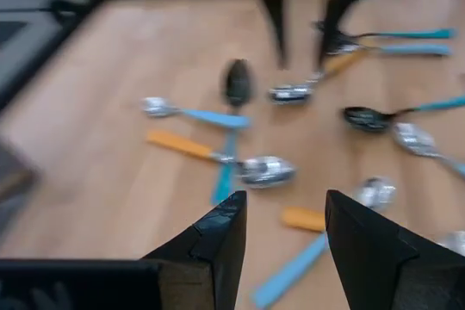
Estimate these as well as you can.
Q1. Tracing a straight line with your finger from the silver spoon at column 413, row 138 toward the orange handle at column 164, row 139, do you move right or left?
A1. left

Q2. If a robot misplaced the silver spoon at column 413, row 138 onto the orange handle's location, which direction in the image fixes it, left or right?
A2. right

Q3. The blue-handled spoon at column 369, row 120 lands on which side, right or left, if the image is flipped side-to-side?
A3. left

